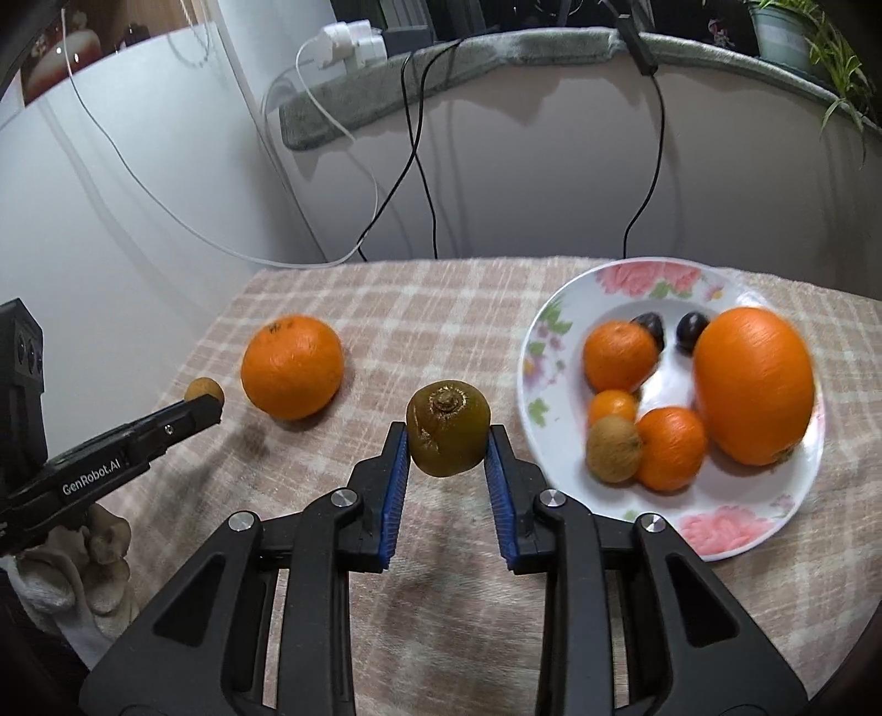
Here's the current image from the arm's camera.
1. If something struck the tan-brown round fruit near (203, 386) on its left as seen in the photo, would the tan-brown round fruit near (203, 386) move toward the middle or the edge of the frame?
The middle
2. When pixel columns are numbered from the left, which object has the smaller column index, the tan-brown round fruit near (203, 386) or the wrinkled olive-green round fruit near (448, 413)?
The tan-brown round fruit
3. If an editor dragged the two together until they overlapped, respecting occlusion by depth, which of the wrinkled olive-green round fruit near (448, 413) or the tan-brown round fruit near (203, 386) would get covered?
The tan-brown round fruit
